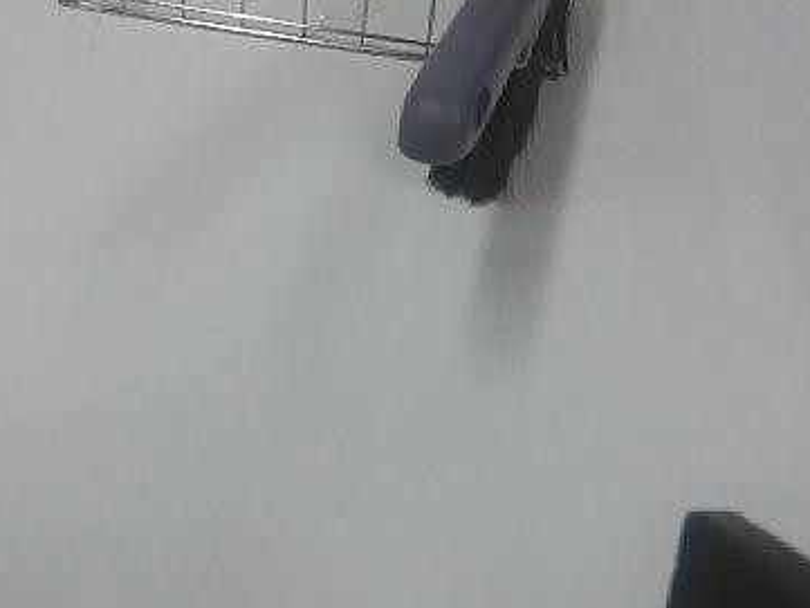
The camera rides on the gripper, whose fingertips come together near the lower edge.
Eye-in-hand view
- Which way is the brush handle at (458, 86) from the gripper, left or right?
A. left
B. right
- B.
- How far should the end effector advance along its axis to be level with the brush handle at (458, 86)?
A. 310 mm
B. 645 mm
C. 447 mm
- A.
